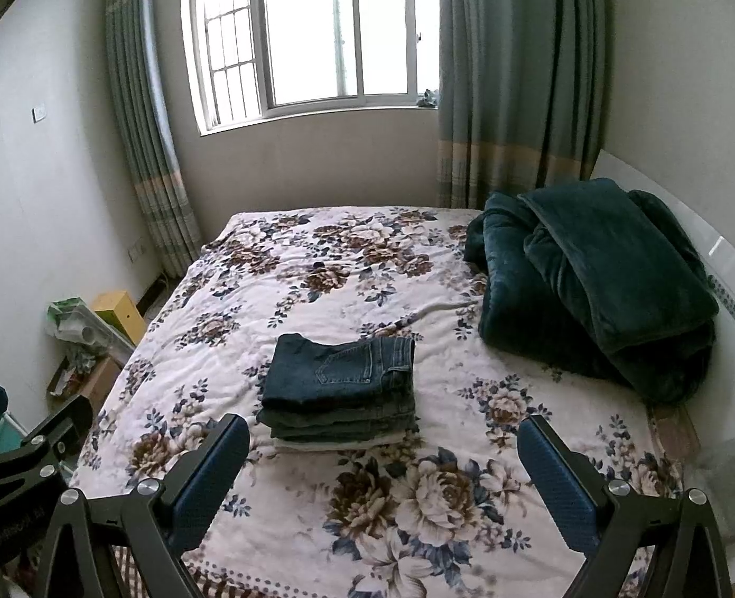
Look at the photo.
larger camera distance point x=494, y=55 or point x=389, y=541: Point x=494, y=55
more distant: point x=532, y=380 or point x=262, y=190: Point x=262, y=190
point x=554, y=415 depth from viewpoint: 0.674 meters
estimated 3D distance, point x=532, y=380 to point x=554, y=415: 0.116 meters
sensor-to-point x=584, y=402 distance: 0.686 meters
